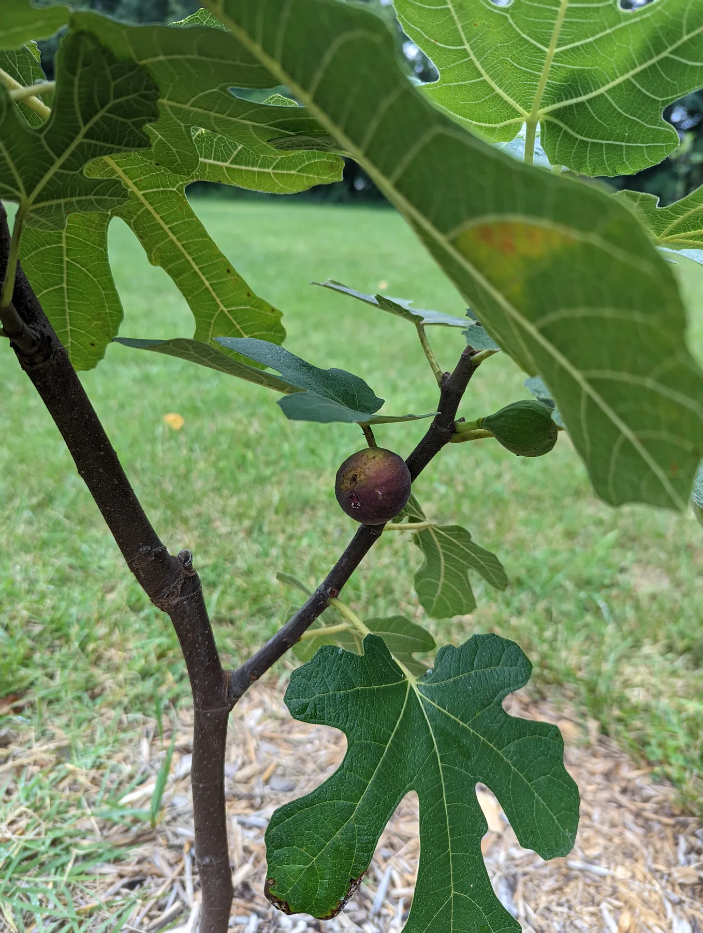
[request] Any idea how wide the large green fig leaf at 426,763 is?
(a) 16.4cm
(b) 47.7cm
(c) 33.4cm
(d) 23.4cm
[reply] a
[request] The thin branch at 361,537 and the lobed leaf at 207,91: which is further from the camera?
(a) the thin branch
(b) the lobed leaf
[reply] a
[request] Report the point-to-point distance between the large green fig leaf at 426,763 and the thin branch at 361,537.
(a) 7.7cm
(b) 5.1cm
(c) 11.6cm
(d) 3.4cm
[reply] c
